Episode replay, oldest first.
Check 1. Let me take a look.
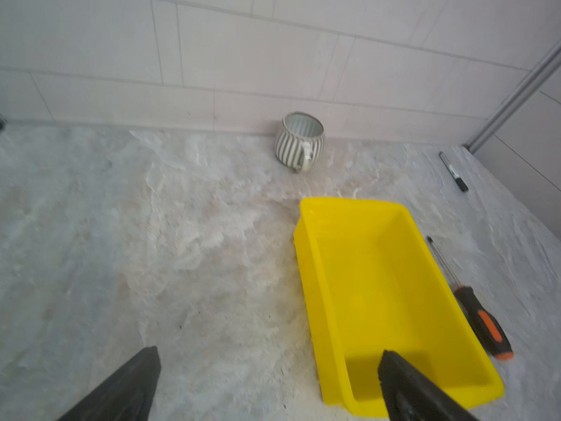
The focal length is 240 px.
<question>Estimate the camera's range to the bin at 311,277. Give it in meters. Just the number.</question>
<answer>0.286</answer>
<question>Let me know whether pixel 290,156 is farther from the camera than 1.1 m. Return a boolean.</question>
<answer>false</answer>
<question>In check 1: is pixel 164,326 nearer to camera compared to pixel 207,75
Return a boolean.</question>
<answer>true</answer>
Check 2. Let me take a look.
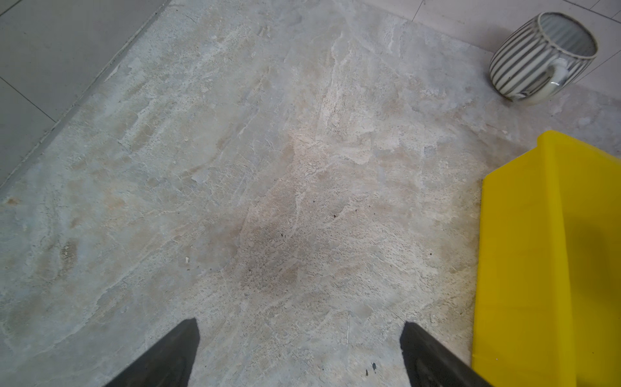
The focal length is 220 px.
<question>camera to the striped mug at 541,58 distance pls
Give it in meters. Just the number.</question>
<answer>0.262</answer>
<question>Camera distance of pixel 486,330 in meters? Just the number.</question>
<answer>0.188</answer>
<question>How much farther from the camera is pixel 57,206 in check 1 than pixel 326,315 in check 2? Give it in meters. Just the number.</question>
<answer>0.136</answer>
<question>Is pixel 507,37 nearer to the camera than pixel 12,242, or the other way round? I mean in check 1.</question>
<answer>pixel 12,242</answer>
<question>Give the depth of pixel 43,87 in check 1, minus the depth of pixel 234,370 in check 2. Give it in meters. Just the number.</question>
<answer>0.220</answer>
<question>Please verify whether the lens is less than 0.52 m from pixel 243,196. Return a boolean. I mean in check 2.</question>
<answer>true</answer>
